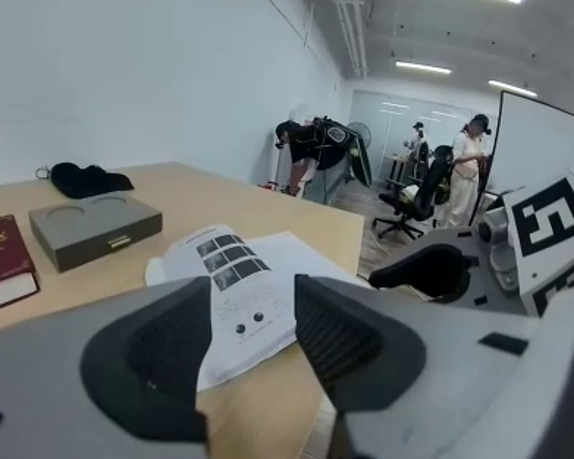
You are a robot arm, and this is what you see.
**The book at pixel (241, 280) or the surface at (336, 27), which one's closer? Format: JSON**
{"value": "book at pixel (241, 280)"}

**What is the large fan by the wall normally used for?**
Moving air to cool people

**the depth at the surface at (112, 122) (m)? Format: JSON**
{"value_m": 0.67}

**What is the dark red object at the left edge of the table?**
It is a closed book with a dark red cover.

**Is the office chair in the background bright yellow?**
No, the office chair is black.

**Estimate the distance from the camera to the surface at (360, 100). (in m) Format: JSON**
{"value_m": 4.59}

